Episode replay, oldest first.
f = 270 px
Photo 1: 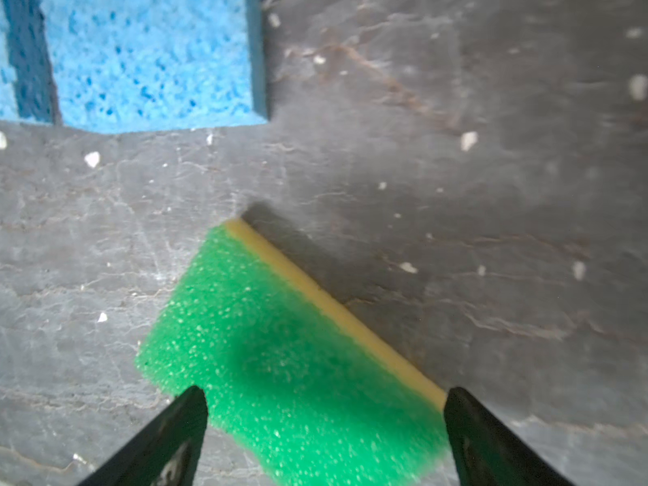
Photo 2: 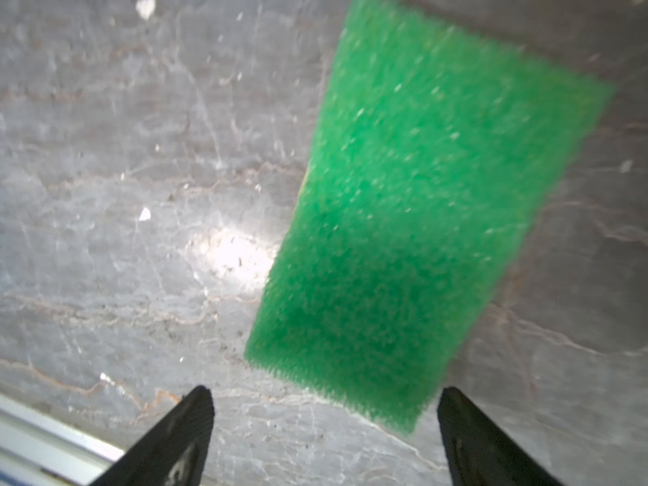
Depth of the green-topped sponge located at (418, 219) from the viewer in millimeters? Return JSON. {"result_mm": 98}
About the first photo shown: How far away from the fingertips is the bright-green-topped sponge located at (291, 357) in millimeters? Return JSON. {"result_mm": 18}
